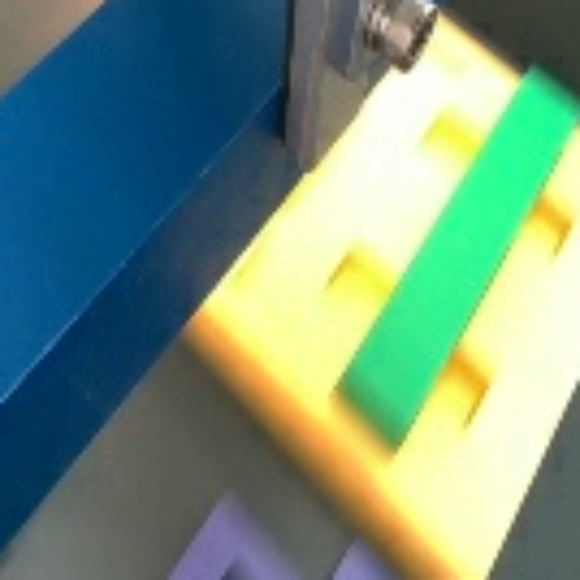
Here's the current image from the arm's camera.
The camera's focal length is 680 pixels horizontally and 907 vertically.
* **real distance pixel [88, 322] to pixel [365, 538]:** 30.9 centimeters.
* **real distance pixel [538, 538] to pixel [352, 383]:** 14.7 centimeters.
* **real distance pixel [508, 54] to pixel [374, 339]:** 26.9 centimeters.
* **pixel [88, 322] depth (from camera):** 12.0 centimeters.
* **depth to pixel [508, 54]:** 53.5 centimeters.
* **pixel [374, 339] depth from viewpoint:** 35.7 centimeters.
